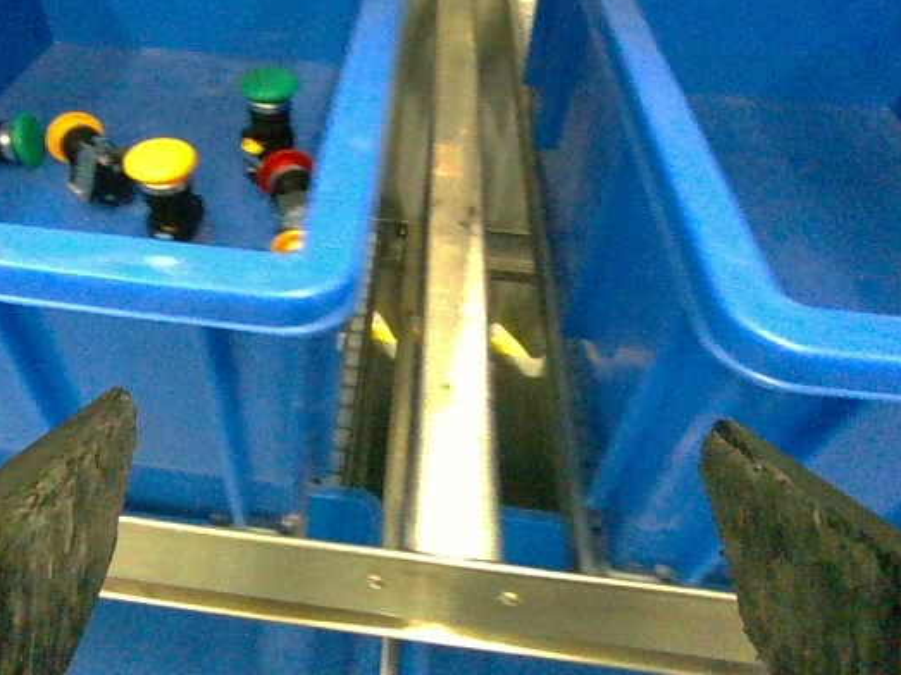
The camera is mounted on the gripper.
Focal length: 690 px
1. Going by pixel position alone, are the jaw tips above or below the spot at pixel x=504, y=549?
The jaw tips appear above the spot at pixel x=504, y=549 in the image.
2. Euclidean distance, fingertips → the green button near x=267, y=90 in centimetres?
Roughly 42.4 cm.
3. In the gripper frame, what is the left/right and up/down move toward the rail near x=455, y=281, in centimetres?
The in-plane displacement from the gripper axis to the rail near x=455, y=281 amounts to 4.9 cm right and 12.7 cm down.
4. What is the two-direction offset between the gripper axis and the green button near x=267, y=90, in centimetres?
Move the gripper 6.9 cm left and 6.3 cm down.
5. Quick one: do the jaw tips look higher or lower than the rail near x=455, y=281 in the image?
In the image, the jaw tips appear lower than the rail near x=455, y=281.
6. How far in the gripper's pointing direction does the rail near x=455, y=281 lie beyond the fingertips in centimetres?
About 25.3 cm, forward only.
